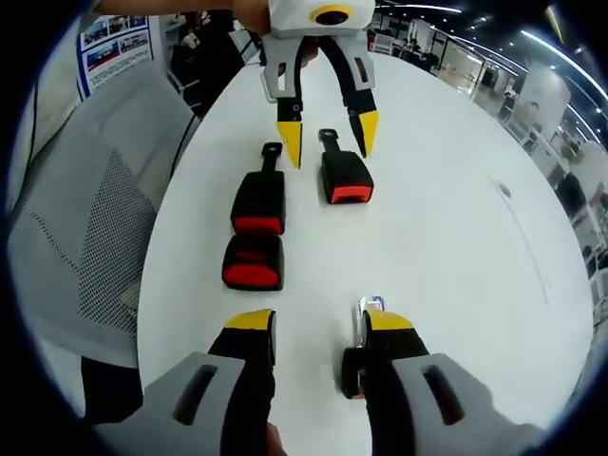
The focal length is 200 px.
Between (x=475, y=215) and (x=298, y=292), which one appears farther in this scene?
(x=475, y=215)

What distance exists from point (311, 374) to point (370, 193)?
190 millimetres

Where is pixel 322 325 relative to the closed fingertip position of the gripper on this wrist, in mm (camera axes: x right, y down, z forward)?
(6, 21, 28)

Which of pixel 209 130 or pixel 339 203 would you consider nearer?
pixel 339 203

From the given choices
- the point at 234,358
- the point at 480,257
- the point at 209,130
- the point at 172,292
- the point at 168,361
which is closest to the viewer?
the point at 234,358

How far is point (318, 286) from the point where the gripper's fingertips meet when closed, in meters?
0.048

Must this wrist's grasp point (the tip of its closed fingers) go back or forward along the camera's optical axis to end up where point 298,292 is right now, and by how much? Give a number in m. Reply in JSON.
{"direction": "forward", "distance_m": 0.044}

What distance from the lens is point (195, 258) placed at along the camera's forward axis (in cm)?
17.9

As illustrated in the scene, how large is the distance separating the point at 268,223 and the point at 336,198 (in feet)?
0.259

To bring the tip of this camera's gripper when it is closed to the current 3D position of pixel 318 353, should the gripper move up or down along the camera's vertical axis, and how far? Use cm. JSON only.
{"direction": "down", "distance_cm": 4.2}

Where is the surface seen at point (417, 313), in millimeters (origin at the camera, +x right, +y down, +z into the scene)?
(101, 83, 158)

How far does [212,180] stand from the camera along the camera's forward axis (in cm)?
24.1

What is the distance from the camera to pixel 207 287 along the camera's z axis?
164 millimetres

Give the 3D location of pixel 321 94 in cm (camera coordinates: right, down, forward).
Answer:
(2.8, -32.9, 42.6)

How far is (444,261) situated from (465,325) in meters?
0.079

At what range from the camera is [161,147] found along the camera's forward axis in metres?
0.268

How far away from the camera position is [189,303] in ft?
0.503

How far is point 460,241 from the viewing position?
20.7 cm

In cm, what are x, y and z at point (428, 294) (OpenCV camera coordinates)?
(11.9, 6.8, 17.0)

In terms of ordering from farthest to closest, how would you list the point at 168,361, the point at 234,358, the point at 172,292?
1. the point at 172,292
2. the point at 168,361
3. the point at 234,358

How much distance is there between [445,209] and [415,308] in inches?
6.03

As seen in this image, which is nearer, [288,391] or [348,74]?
[288,391]

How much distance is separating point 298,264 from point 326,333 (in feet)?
0.223

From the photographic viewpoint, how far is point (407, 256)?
19.3cm

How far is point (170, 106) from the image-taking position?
0.850ft

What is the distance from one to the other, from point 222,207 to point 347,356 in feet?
0.650

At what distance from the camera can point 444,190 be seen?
25.9cm
